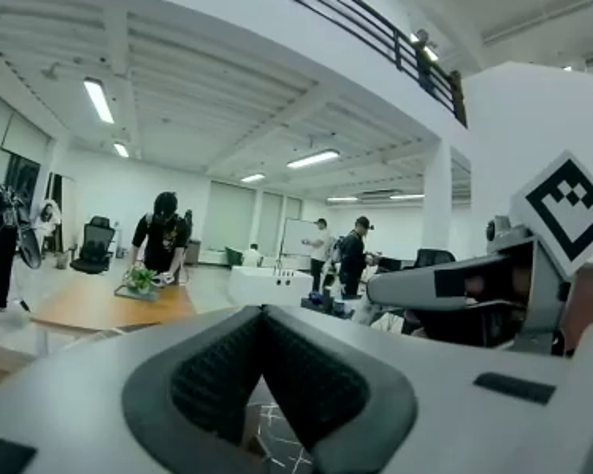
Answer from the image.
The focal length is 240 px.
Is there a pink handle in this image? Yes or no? no
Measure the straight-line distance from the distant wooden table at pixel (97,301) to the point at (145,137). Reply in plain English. As the crow flies, the distant wooden table at pixel (97,301) to the point at (145,137) is 433 centimeters.
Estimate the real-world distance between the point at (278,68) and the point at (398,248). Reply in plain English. From the point at (278,68) to the point at (398,248) it is 562 centimeters.
